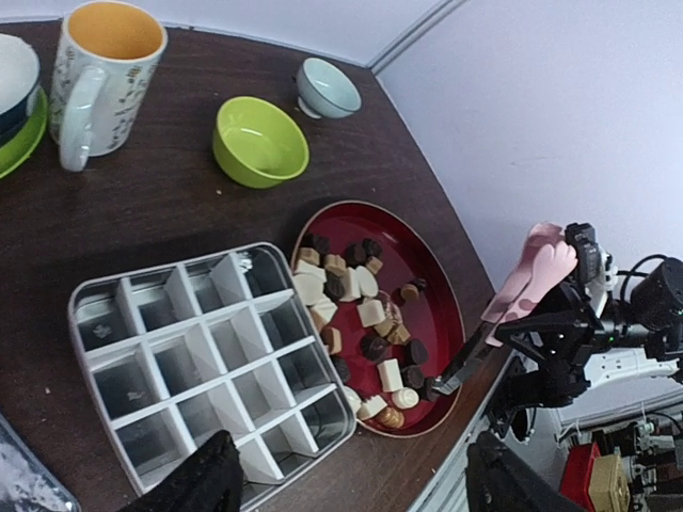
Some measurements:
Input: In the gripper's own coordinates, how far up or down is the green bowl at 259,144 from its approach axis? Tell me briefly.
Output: Move the gripper 53 millimeters up.
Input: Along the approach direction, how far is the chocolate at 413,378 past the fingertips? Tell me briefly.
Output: Something like 258 millimeters.
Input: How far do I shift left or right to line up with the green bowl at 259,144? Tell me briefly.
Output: 114 millimeters left, more or less.
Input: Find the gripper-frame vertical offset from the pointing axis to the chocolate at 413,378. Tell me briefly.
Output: The gripper should go 204 millimeters down.
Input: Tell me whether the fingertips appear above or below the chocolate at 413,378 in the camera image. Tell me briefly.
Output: The fingertips appear below the chocolate at 413,378 in the camera image.
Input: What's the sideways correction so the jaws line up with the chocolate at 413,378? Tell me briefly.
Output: For the chocolate at 413,378: 71 millimeters right.
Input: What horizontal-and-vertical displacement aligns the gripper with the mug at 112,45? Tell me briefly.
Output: That's 212 millimeters left and 170 millimeters up.
